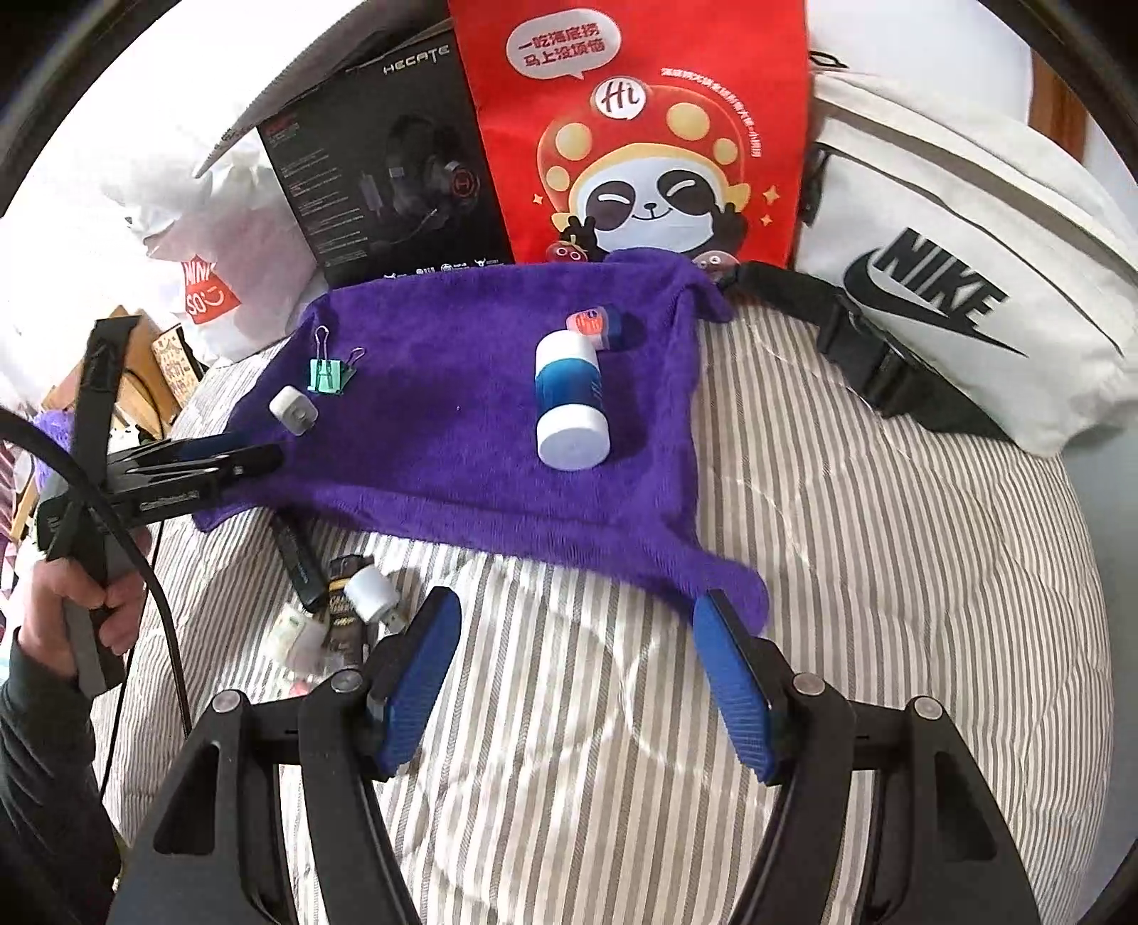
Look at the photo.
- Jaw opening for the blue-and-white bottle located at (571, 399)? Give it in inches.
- 1.3 inches
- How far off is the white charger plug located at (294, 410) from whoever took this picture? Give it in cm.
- 27.0 centimeters
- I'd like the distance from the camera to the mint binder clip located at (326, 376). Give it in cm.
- 29.8 centimeters
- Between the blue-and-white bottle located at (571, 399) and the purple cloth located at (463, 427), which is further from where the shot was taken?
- The purple cloth
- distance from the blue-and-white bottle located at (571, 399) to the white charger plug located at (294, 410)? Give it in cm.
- 21.5 centimeters
